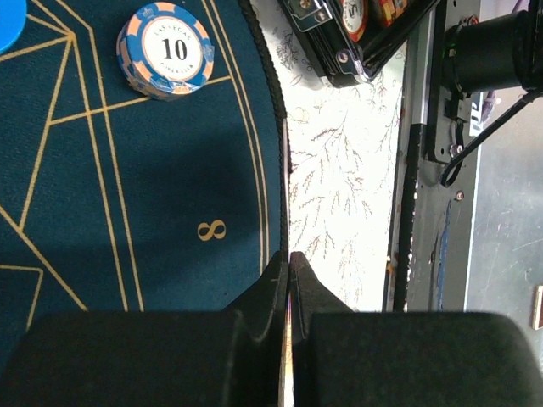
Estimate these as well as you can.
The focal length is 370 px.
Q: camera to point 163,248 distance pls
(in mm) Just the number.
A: 189
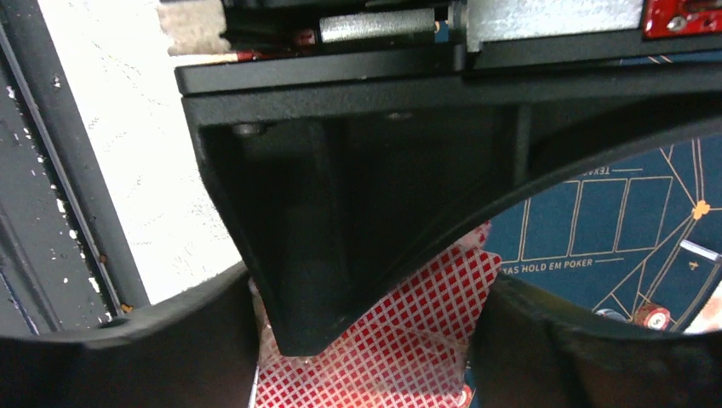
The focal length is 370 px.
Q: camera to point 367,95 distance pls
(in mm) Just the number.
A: 63
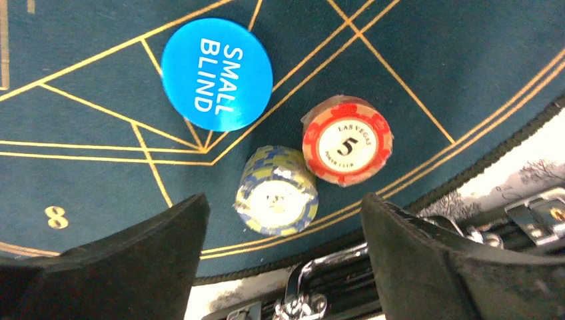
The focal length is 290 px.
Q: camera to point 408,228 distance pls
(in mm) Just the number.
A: 94
